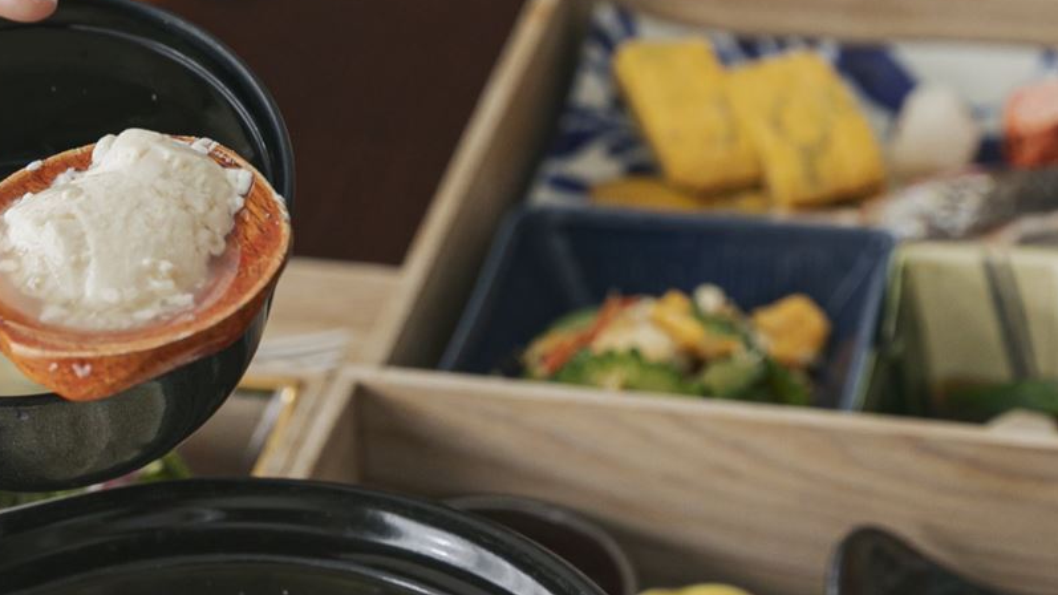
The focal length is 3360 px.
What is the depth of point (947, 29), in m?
1.037
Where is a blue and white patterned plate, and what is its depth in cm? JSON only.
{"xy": [985, 83], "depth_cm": 102.6}
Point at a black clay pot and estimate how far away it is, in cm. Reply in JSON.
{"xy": [144, 593], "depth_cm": 68.9}
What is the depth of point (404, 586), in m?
0.674
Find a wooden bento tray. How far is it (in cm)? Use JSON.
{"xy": [778, 545], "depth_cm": 83.6}
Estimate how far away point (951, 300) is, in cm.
92.3
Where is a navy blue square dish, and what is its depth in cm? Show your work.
Pixel: (669, 260)
Endpoints: (478, 276), (882, 282)
Apparent size = sqrt((882 - 478)^2 + (282 - 276)^2) = 404 px
Physical size ≈ 11.3 cm
Depth = focal length * physical size / apparent size = 3360 * 11.3 / 404 = 94.0 cm
